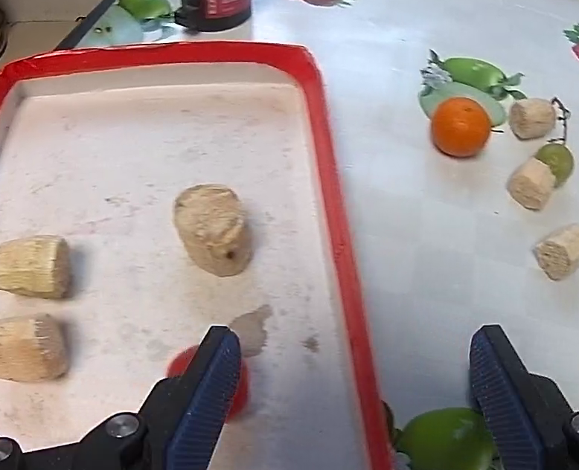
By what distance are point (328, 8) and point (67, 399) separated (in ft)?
1.095

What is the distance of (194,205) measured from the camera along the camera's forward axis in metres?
0.201

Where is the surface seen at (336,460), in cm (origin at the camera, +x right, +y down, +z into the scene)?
(1.7, 9.3, 17.2)

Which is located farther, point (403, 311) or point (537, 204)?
point (537, 204)

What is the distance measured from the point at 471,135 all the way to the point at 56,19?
202.9 cm

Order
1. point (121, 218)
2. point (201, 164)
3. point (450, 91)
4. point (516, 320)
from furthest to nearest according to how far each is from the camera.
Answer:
point (450, 91) → point (201, 164) → point (121, 218) → point (516, 320)

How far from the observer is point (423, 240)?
23.0cm

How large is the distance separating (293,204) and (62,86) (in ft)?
0.576

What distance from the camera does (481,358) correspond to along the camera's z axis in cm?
10.5

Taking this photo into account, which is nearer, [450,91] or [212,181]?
[212,181]

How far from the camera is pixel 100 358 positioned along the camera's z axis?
0.189m

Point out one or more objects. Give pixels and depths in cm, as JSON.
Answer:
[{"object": "red tray", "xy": [301, 274], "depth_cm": 21.7}]

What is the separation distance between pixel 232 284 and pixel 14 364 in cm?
10.7

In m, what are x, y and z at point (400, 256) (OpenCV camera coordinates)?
(0.055, 0.011, 0.225)

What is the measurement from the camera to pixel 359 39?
12.66 inches

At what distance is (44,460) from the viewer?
2.92 inches

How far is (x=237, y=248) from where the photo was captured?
0.200 m

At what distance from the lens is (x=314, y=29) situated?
32.8 cm
